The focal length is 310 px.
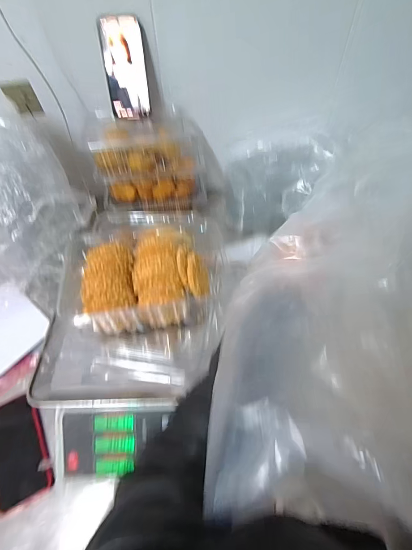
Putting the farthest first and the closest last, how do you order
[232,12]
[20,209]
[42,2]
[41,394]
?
[232,12] > [42,2] > [20,209] > [41,394]

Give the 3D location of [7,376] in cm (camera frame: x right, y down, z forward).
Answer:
(-35.9, 18.3, 56.4)

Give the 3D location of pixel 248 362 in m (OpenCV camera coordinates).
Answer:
(0.030, 0.062, 0.223)

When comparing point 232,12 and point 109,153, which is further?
point 232,12

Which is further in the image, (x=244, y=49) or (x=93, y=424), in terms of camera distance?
(x=244, y=49)

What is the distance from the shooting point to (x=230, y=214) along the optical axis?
2.551 feet

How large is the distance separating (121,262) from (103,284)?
0.049m

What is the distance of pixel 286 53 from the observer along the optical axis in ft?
2.864

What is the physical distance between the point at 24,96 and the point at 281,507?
0.825 metres

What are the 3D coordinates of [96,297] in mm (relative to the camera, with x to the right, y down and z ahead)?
(-155, 32, 440)

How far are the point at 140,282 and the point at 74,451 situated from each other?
0.255 metres

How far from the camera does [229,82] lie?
86.9 cm

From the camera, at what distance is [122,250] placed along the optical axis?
0.486 metres

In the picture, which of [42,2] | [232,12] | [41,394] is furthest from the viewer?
[232,12]

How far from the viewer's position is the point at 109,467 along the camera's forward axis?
439 millimetres

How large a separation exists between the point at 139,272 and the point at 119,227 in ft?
0.874

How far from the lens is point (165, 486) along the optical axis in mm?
228

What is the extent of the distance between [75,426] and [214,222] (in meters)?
0.576

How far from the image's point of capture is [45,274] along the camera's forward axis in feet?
2.141

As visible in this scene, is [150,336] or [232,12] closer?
[150,336]

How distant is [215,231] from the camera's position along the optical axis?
850 millimetres

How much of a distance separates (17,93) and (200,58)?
46.5 cm

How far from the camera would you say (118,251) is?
18.88 inches
